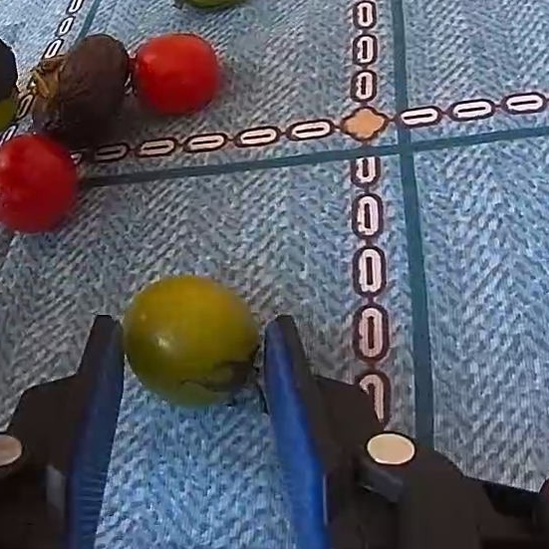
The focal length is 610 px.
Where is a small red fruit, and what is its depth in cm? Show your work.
Position in the image: (175, 67)
Edge pixels: (133, 73), (221, 73)
Size in pixels = 221 - 133 = 88 px
Real size ≈ 2.7 cm
Depth = focal length * real size / size in pixels = 610 * 2.7 / 88 = 18.7 cm
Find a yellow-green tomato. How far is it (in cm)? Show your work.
Position in the image: (192, 337)
Edge pixels: (191, 276), (191, 406)
Size in pixels = 406 - 276 = 130 px
Real size ≈ 2.7 cm
Depth = focal length * real size / size in pixels = 610 * 2.7 / 130 = 12.7 cm
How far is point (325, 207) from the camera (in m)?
0.155
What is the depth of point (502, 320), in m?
0.120
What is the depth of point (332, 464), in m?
0.075
